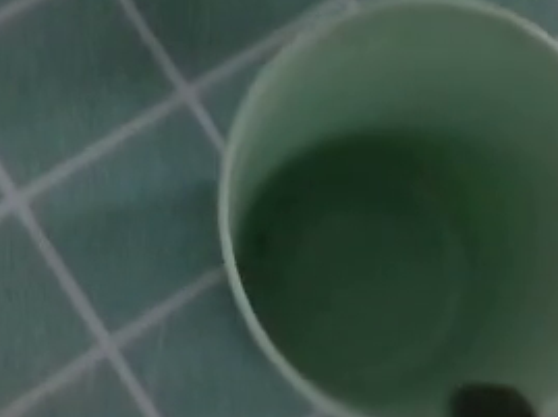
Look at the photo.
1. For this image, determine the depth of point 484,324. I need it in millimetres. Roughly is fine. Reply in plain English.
Relative to the camera, point 484,324 sits at a depth of 290 millimetres.
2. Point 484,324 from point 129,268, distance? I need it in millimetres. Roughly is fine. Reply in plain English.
The 3D distance between point 484,324 and point 129,268 comes to 85 millimetres.
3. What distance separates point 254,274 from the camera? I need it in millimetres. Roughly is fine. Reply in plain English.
Measured from the camera, point 254,274 is 302 millimetres away.
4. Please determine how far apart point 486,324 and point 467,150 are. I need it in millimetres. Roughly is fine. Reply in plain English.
The distance separating point 486,324 and point 467,150 is roughly 40 millimetres.
